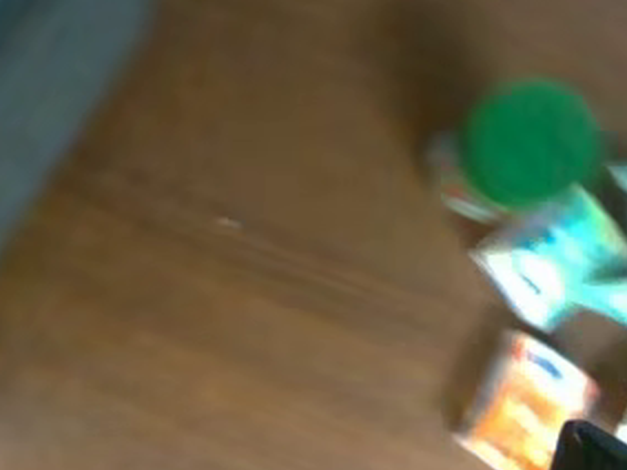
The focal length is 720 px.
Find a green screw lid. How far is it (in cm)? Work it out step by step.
Location: (530, 136)
Opposite edges: (463, 171), (589, 115)
Size in the image = √((589 - 463)² + (171 - 115)²) = 138 px
Actual size ≈ 7.2 cm
Distance from the camera = focal length × actual size / size in the image = 720 × 7.2 / 138 = 37.6 cm
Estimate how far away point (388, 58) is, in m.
0.460
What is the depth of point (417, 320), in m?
0.441
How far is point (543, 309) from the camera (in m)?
0.416
